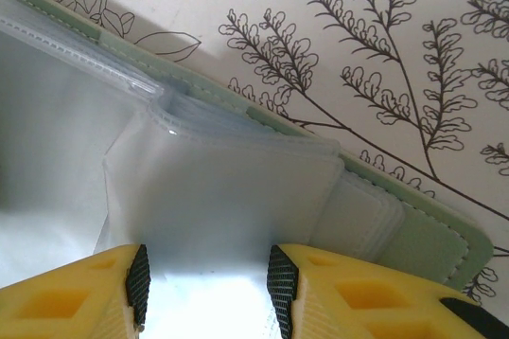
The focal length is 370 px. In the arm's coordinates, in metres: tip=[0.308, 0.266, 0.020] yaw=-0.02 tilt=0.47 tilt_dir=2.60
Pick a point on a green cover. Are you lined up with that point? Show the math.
Green cover: at (438, 246)
Going straight down, the gripper lands at: (213, 259)
Error right in the picture ≈ 0.050 m
Error up in the picture ≈ 0.009 m
Picture right, in the arm's axes = (cos(yaw), sin(yaw)) = (cos(-0.02), sin(-0.02)) = (1.000, -0.020)
Picture up, in the arm's axes = (-sin(yaw), cos(yaw)) = (0.020, 1.000)
Move = error right × picture right + error up × picture up = 0.050 × (1.000, -0.020) + 0.009 × (0.020, 1.000) = (0.050, 0.008) m
Goal = tip + move = (0.308, 0.266) + (0.050, 0.008) = (0.358, 0.274) m
Distance to move = √(0.050² + 0.008²) = 0.051 m
Lined up (within 0.02 m)? 0.051 ≥ 0.02, so no
